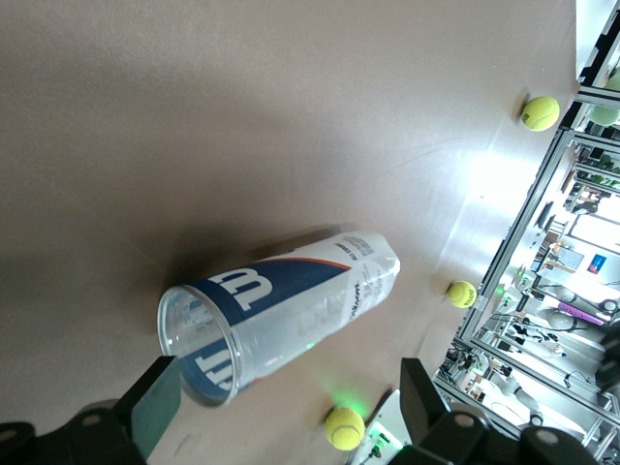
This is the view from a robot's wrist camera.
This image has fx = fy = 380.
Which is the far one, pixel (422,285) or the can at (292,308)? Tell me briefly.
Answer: Comparing pixel (422,285) with the can at (292,308), the object at greater depth is pixel (422,285).
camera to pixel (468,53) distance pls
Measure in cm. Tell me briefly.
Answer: Along the camera's viewing axis, pixel (468,53) is 44.8 cm out.
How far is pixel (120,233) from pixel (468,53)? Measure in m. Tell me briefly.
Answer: As the crow flies, pixel (120,233) to pixel (468,53) is 0.441 m.
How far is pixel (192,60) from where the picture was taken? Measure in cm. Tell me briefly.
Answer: Seen from the camera, pixel (192,60) lies at a depth of 18.6 cm.
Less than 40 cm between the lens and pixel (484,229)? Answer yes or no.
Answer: no
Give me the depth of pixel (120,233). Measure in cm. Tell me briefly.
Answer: The range from the camera to pixel (120,233) is 19.5 cm.
